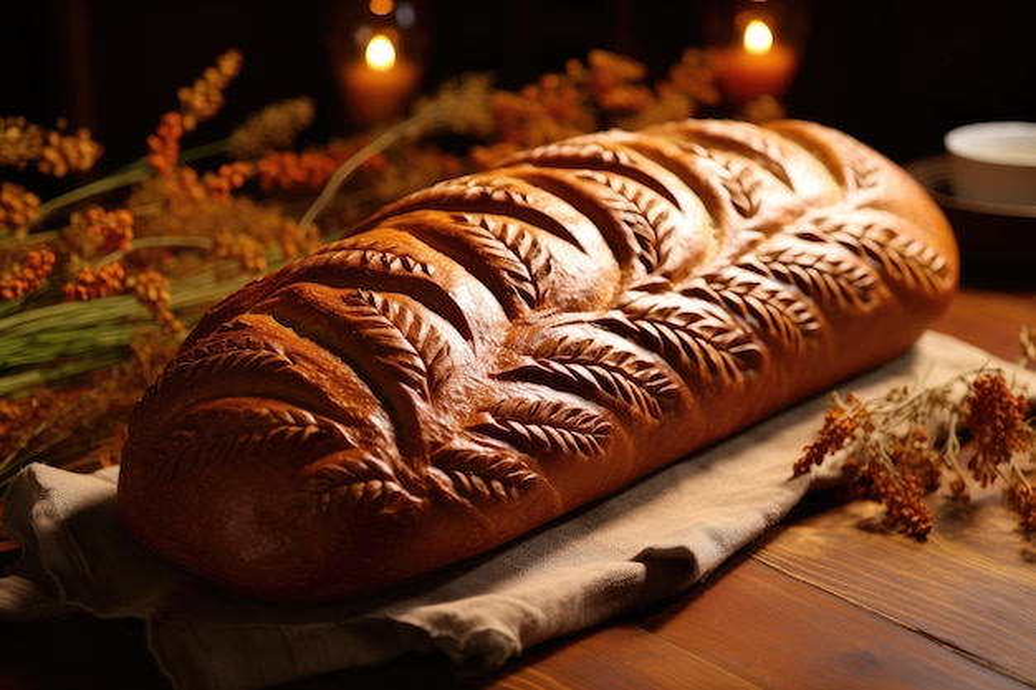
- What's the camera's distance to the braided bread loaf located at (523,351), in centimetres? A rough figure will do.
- Estimated at 73 centimetres.
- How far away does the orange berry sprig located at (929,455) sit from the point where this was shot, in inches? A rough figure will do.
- That's 31 inches.
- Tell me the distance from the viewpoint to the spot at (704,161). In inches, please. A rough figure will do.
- The spot at (704,161) sits about 33 inches away.
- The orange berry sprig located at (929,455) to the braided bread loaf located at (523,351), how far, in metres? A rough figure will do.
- Around 0.16 metres.
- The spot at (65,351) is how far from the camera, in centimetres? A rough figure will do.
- About 84 centimetres from the camera.
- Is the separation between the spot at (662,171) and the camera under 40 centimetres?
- no
